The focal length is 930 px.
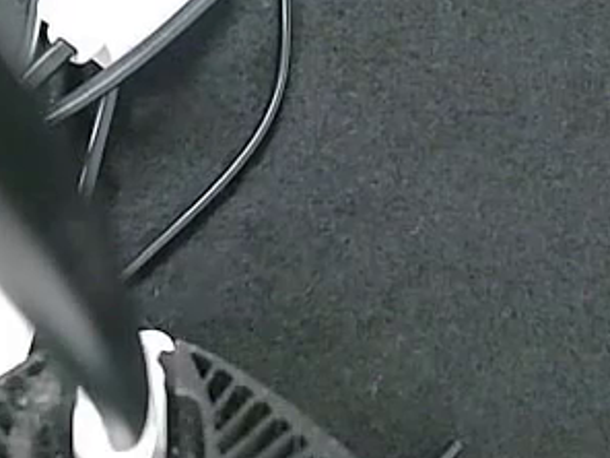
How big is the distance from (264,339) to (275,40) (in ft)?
0.249

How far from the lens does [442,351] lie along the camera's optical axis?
0.771 feet

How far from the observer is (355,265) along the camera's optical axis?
9.19 inches

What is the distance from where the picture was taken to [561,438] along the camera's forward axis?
9.38 inches

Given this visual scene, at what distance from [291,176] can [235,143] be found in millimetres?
16

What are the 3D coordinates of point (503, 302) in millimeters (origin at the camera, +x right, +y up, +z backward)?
(48, -18, -241)

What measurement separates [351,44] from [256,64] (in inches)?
1.02

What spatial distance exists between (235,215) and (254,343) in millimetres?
31

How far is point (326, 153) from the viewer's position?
23.7 cm

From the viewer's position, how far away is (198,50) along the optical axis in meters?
0.233

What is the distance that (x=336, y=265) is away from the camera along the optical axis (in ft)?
0.762

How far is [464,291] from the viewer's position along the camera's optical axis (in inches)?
9.42

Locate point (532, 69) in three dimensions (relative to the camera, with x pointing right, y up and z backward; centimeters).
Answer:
(5.9, 4.2, -25.6)

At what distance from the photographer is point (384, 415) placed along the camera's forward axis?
0.749 ft

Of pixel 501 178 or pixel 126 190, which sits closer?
pixel 126 190

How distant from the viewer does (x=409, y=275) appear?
23.6 centimetres

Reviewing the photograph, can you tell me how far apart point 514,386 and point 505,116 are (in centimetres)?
6.9

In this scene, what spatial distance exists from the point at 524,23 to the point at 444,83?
2.9 cm

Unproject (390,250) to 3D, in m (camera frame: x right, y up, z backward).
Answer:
(0.021, -0.005, -0.236)
